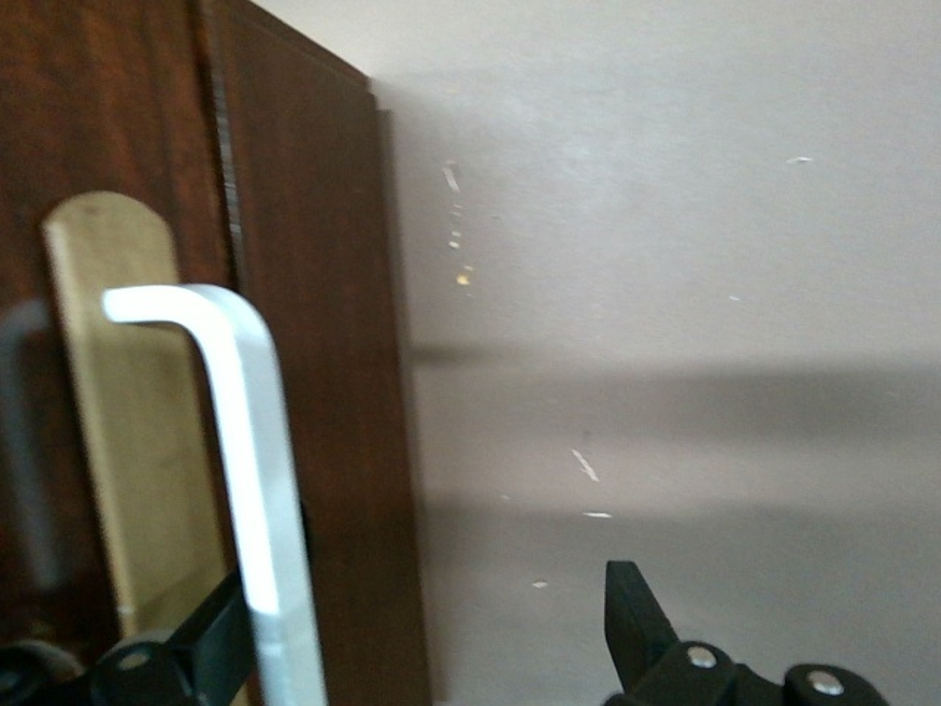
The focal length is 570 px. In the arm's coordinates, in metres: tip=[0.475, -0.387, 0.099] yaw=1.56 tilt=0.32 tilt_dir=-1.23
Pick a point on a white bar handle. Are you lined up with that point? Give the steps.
White bar handle: pixel (243, 486)
Spot straight below the gripper: (523, 447)
Error right in the image: about -0.024 m
Error up in the image: about 0.045 m (measured parallel to the ground, though from here the point appears below the landing spot)
Image right, in the arm's axes = (cos(yaw), sin(yaw)) = (cos(1.56), sin(1.56)) = (0.011, 1.000)
Image up, in the arm's axes = (-sin(yaw), cos(yaw)) = (-1.000, 0.011)
Move = error right * image right + error up * image up = -0.024 * (0.011, 1.000) + 0.045 * (-1.000, 0.011) = (-0.045, -0.024) m
New position = tip + move = (0.475, -0.387) + (-0.045, -0.024) = (0.430, -0.411) m
Distance to move = sqrt((-0.045)^2 + (-0.024)^2) = 0.051 m
Lined up (within 0.02 m)? 0.051 >= 0.02, so no
